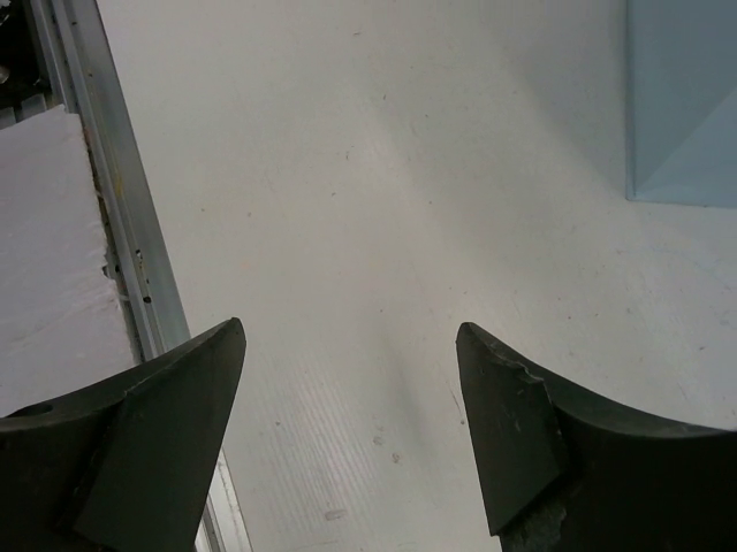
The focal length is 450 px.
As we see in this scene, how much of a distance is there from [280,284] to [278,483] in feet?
0.436

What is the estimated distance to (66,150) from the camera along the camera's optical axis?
0.373 m

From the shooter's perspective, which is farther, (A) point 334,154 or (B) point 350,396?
(A) point 334,154

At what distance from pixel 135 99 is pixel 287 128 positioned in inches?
5.50

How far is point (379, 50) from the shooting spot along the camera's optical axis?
364 millimetres

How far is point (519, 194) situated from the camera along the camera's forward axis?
320 mm

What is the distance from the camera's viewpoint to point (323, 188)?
0.339 meters

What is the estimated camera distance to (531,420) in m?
0.084

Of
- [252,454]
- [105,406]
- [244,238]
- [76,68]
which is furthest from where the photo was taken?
[76,68]

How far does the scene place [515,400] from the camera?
0.306 feet

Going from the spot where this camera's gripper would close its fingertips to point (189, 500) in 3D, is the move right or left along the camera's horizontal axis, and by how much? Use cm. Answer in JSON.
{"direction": "left", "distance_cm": 3.6}

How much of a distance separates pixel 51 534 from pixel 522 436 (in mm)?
81

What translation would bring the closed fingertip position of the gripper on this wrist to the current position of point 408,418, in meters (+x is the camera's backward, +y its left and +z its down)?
(-0.141, -0.032, 0.071)

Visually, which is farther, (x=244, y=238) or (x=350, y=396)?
(x=244, y=238)

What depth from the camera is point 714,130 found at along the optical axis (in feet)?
0.756

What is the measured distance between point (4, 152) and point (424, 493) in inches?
17.18

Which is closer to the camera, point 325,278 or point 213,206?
point 325,278

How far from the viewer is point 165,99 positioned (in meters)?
0.376

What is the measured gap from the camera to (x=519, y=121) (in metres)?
0.334

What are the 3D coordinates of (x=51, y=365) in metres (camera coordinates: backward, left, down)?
(-0.326, 0.232, 0.060)

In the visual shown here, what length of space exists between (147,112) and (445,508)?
1.241 ft

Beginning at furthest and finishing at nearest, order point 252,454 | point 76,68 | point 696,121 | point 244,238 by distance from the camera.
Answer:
point 76,68 > point 244,238 > point 252,454 > point 696,121

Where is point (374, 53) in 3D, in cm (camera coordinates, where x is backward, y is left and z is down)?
(-36.3, -0.5, -18.6)

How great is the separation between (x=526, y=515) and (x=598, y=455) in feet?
0.114

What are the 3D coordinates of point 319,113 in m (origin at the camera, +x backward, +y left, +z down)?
(-0.355, 0.039, -0.134)

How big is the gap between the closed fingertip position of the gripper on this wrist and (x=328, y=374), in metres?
0.162

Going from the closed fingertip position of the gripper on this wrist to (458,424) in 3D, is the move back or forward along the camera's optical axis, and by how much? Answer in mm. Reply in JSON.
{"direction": "forward", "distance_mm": 137}
